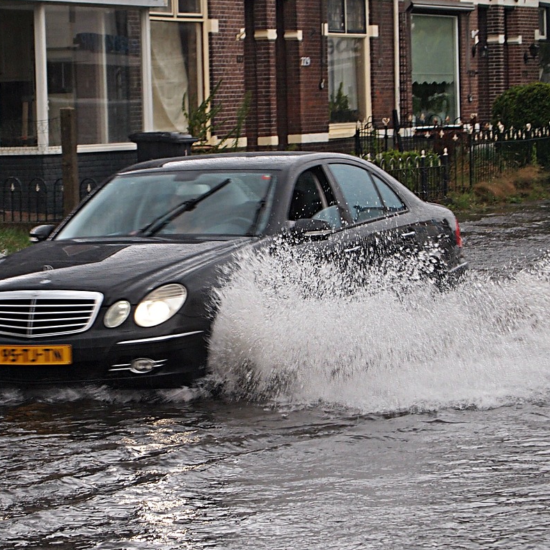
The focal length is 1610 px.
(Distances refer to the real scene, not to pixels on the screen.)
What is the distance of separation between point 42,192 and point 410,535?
641 inches

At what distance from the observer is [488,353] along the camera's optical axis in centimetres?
1050

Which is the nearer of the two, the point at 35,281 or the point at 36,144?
the point at 35,281

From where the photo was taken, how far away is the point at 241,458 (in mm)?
7785

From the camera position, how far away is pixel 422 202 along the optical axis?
12.5 meters

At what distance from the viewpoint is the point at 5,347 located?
9373 millimetres

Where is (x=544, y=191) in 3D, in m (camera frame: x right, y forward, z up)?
(4.90, 29.34, 1.52)

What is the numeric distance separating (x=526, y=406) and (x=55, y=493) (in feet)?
10.1

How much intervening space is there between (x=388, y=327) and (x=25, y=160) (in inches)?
541

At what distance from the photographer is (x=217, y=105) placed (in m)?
27.2

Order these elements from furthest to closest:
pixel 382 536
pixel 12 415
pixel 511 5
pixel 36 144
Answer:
pixel 511 5
pixel 36 144
pixel 12 415
pixel 382 536

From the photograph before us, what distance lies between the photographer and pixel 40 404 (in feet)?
30.6

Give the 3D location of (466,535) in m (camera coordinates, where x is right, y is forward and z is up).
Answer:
(0.74, 6.26, -1.01)

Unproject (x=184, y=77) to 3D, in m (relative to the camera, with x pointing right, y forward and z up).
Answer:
(-1.54, 27.48, 3.38)

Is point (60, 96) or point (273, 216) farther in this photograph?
point (60, 96)

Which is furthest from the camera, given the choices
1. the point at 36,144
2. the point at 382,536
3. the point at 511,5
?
the point at 511,5

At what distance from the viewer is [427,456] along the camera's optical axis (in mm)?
7735

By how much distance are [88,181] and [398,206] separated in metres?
10.1

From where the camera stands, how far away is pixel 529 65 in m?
38.9

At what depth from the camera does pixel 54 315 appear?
938 cm

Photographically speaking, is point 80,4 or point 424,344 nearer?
point 424,344

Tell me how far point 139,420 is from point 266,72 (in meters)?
21.1

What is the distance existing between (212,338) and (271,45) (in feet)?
67.6
